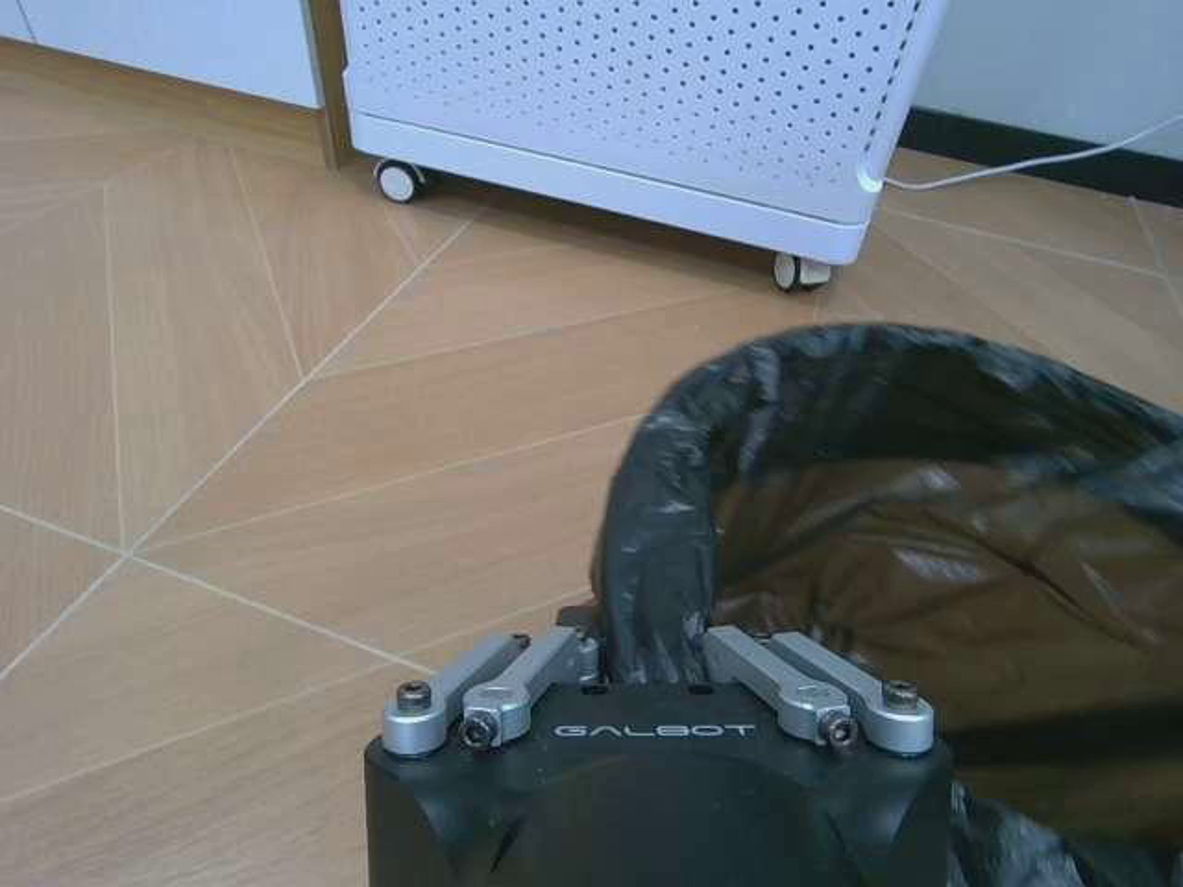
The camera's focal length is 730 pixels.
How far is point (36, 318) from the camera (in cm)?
64.7
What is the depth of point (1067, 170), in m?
1.048
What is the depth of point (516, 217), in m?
0.846
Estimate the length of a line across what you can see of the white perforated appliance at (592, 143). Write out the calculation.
Physical size ~ 55.9 cm
Opposite edges: (355, 143), (895, 143)
Size in the image = 895 - 355 = 540 px
